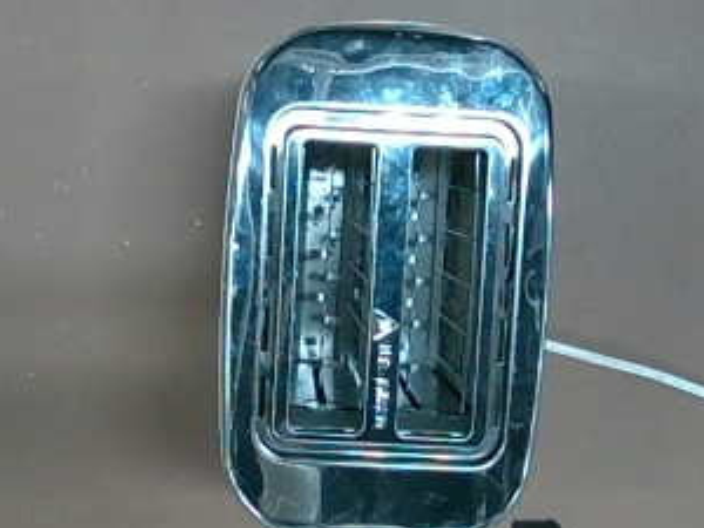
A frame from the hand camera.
Input: what depth is the toaster at column 388, row 280 at
Reply in plain English.
Output: The distance between the lens and the toaster at column 388, row 280 is 0.435 m.
Input: need distance the spot at pixel column 698, row 165 to the spot at pixel column 289, row 198
Reply in plain English.
Output: The spot at pixel column 698, row 165 and the spot at pixel column 289, row 198 are 0.333 m apart.
Input: How far is the toaster at column 388, row 280 away from the spot at pixel column 15, row 348? Reply in plain English.
Output: The estimated distance from the spot at pixel column 15, row 348 to the toaster at column 388, row 280 is 0.300 m.
Input: If you stretched a string from the spot at pixel column 566, row 36 straight to the spot at pixel column 470, row 69, how long would it be? Reply in plain English.
Output: Straight-line distance, the spot at pixel column 566, row 36 to the spot at pixel column 470, row 69: 0.214 m.
Input: i need the depth for the spot at pixel column 430, row 264
Reply in plain English.
Output: Relative to the camera, the spot at pixel column 430, row 264 sits at a depth of 0.488 m.
Input: Which of the spot at pixel column 15, row 348 and the spot at pixel column 350, row 156 is at the greater distance from the camera? Reply in plain English.
Output: When the spot at pixel column 15, row 348 and the spot at pixel column 350, row 156 are compared by camera distance, the farther is the spot at pixel column 15, row 348.
Input: Of the spot at pixel column 289, row 198 and the spot at pixel column 566, row 36, which has the smaller depth? Reply in plain English.
Output: Of the spot at pixel column 566, row 36 and the spot at pixel column 289, row 198, the one nearer the lens is the spot at pixel column 289, row 198.
Input: distance camera the spot at pixel column 470, row 69
Reply in plain English.
Output: The distance from the camera to the spot at pixel column 470, row 69 is 0.425 m.
